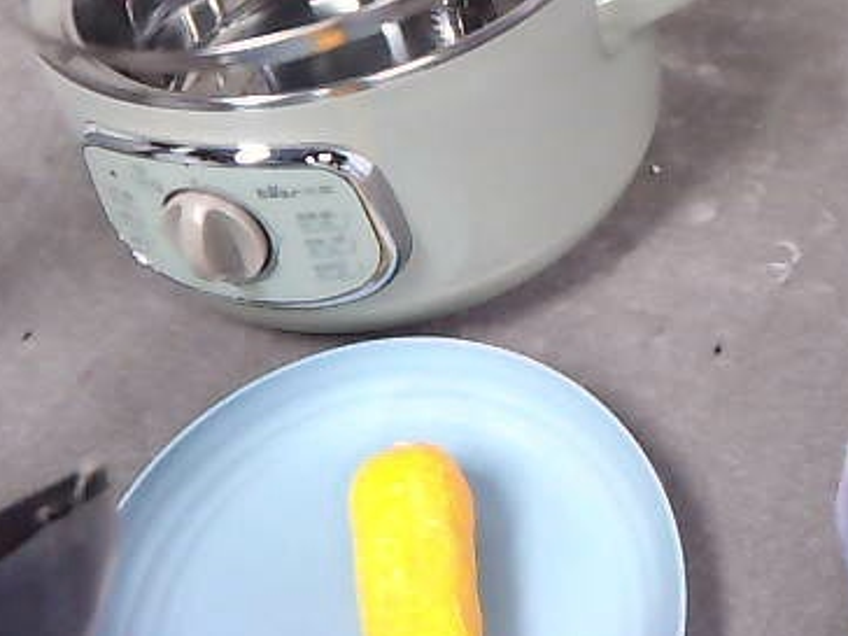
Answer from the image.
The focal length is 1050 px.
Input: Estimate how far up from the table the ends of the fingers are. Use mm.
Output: I'd estimate 214 millimetres.
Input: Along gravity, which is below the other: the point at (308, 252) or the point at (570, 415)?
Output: It's the point at (570, 415).
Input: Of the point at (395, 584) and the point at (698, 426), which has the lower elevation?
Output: The point at (698, 426) is lower.
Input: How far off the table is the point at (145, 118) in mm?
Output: Its height is 127 millimetres.
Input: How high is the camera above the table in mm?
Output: It's 331 millimetres up.
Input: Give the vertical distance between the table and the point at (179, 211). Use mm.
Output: Its height is 96 millimetres.
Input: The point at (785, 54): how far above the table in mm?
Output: It's 0 millimetres up.
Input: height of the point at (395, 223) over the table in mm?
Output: Its height is 79 millimetres.
